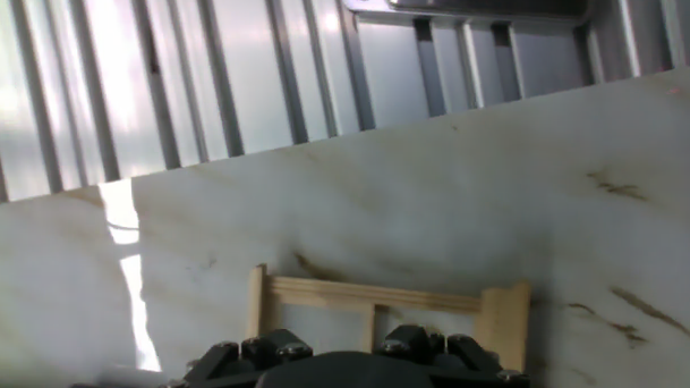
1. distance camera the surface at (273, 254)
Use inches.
Close to 11.8 in.
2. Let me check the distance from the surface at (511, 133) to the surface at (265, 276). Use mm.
The distance is about 155 mm.
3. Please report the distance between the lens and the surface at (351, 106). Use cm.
That's 29.0 cm.
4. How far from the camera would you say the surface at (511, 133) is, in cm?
The surface at (511, 133) sits about 27.5 cm away.
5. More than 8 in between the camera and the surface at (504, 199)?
yes
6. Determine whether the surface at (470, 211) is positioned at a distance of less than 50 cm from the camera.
yes
